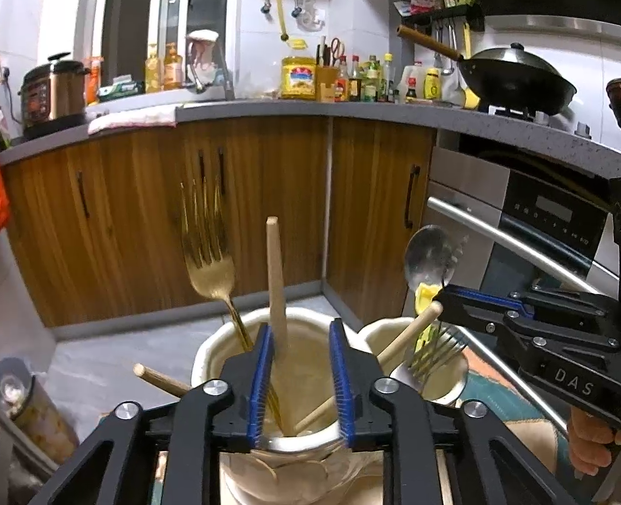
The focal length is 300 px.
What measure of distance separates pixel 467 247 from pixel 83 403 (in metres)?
1.172

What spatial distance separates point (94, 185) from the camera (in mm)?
715

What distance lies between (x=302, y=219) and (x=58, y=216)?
2.830 feet

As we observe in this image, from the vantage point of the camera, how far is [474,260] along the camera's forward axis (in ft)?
1.693

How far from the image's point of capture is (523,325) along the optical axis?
0.372 feet

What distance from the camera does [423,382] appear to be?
180 millimetres

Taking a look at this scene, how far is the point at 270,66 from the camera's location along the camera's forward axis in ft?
4.041

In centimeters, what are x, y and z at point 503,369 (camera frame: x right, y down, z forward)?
(34.4, 20.4, 41.6)

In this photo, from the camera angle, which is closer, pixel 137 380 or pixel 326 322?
pixel 326 322

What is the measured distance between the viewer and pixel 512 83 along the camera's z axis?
50.3cm

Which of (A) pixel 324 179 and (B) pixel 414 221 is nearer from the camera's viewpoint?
(B) pixel 414 221

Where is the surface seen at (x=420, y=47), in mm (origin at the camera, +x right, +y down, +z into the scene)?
(527, -967, 1087)

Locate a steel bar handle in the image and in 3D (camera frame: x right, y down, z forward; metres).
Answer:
(526, 248), at (0.326, -0.007, 0.362)

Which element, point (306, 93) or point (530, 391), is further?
point (306, 93)

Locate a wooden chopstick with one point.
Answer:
[276,286]

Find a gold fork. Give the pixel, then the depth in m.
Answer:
[208,257], 0.141 m

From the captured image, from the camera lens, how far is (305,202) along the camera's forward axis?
41.26 inches

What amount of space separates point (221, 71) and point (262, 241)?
887mm

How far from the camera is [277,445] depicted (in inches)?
3.62

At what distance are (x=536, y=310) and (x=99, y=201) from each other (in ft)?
3.328
